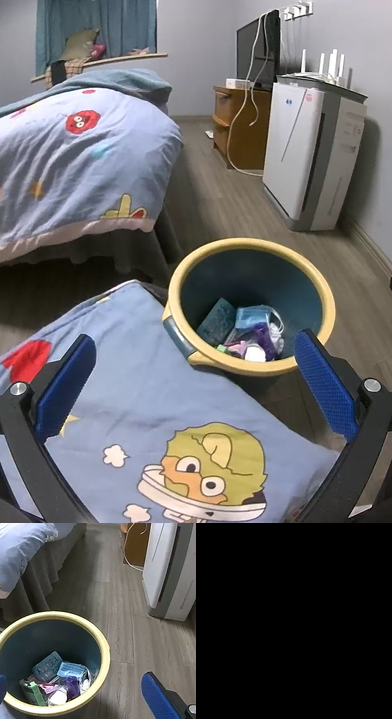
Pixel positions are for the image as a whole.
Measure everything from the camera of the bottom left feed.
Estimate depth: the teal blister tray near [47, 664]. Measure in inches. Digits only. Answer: 19.8
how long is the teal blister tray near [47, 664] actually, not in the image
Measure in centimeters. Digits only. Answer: 9.9
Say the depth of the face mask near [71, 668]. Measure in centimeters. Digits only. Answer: 48.0
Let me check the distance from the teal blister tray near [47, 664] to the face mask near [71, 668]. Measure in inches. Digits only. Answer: 3.1
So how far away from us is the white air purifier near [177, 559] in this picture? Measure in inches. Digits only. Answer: 22.6
